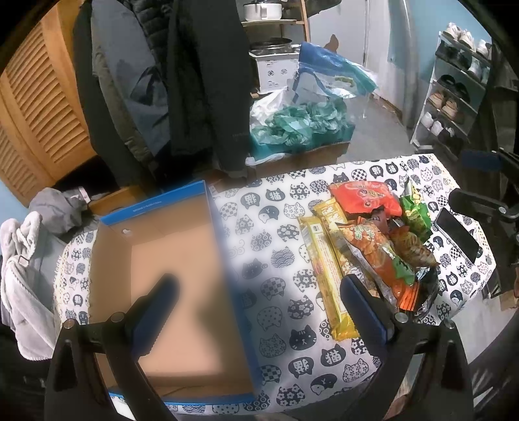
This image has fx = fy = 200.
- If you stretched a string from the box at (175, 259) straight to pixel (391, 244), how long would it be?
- 38.4cm
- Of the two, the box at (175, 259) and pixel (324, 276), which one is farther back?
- the box at (175, 259)
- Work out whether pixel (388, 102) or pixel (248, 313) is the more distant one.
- pixel (388, 102)
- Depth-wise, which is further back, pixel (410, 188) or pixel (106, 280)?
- pixel (410, 188)
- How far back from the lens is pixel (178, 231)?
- 38.1cm
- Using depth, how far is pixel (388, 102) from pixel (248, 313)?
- 193.8cm
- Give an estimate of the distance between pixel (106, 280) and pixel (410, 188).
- 59.5cm
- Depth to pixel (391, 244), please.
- 26.8cm
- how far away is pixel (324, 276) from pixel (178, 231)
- 28.6cm
